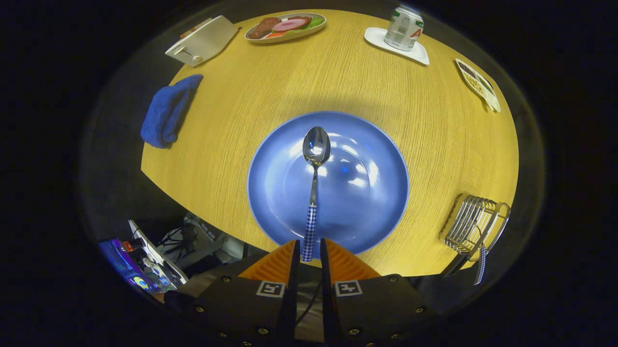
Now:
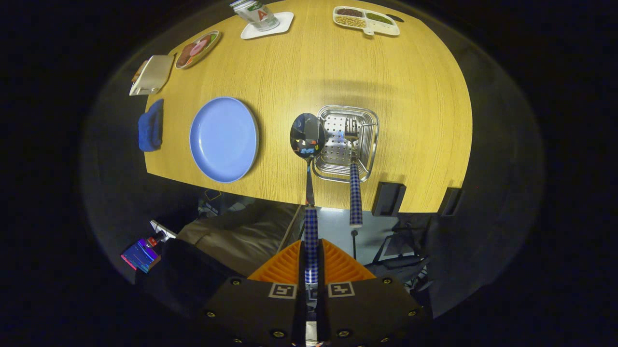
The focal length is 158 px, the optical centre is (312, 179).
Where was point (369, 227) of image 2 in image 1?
hidden
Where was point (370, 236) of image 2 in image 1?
hidden
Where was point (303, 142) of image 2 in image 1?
moved
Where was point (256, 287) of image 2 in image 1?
on the gripper
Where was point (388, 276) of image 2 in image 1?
on the gripper
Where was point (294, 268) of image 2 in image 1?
on the gripper
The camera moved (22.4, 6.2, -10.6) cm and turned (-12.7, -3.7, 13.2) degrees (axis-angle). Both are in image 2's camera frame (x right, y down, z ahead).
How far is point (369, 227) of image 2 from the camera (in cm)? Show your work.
In image 1: hidden, so can't triangulate
Estimated depth ≈ 112.1 cm
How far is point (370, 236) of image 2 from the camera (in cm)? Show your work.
In image 1: hidden, so can't triangulate
Estimated depth ≈ 114.5 cm
